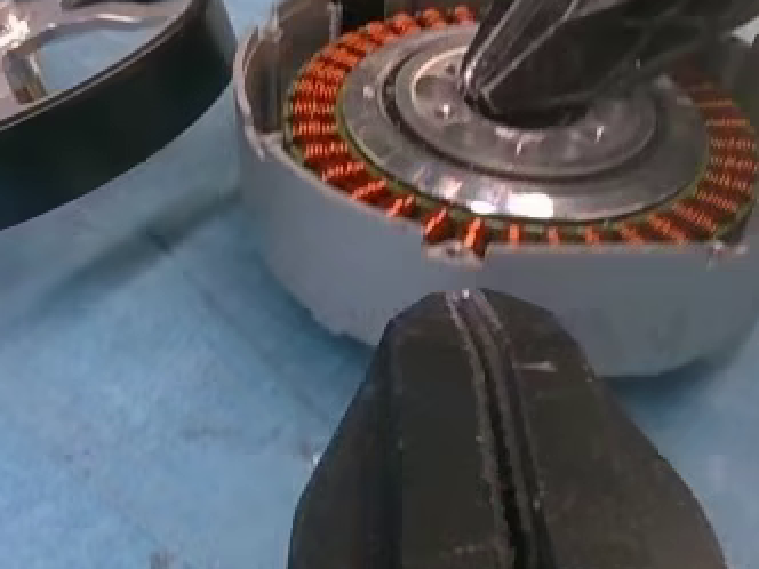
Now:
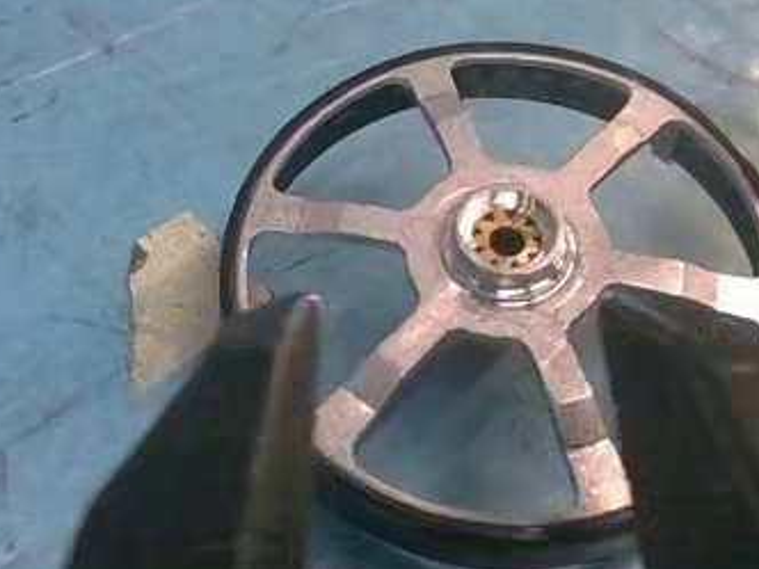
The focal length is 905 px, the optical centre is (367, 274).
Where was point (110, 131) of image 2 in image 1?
out of view
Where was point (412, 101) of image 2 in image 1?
hidden
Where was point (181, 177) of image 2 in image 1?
out of view
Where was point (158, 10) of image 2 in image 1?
out of view
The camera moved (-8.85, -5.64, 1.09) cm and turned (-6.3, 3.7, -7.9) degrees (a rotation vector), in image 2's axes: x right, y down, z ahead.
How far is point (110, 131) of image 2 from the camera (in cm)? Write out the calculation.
Match in image 1: out of view, so can't triangulate
Depth ≈ 17.0 cm
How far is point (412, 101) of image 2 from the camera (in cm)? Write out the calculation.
Match in image 1: hidden, so can't triangulate
Depth ≈ 17.3 cm
